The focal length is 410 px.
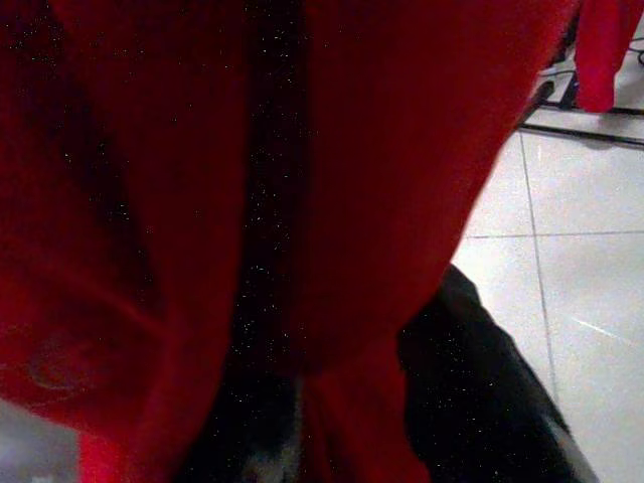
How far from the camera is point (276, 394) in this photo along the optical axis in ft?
0.193

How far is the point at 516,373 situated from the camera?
0.059 meters

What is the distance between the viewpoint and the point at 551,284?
2.672 ft

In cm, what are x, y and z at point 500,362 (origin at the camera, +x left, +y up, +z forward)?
(-2.6, -1.8, 5.9)

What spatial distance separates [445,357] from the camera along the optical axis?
0.063m

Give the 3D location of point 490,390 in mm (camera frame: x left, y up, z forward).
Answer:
(-24, -22, 58)

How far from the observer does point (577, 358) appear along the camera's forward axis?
713 mm

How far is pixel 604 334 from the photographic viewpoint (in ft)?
2.373

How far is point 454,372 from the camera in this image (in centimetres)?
6.2

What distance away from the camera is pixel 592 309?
2.485ft

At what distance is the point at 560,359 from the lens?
2.362ft
